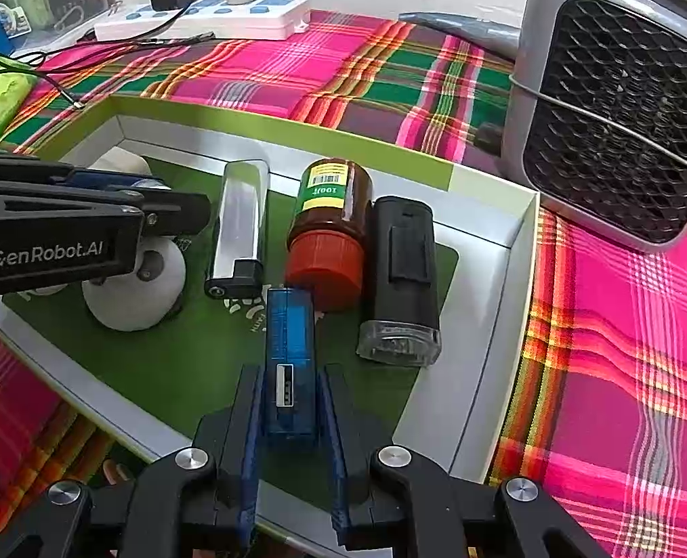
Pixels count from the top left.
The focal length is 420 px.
* **estimated depth of the point at (358, 496):** 72 mm
* **real distance the point at (402, 117) to the point at (9, 371):** 247 mm
* **the point at (52, 1) distance from the point at (358, 496):** 692 mm
* **nearest pick (the point at (402, 117), the point at (557, 459)):** The point at (557, 459)
* **the point at (9, 371) range from camera:** 133 mm
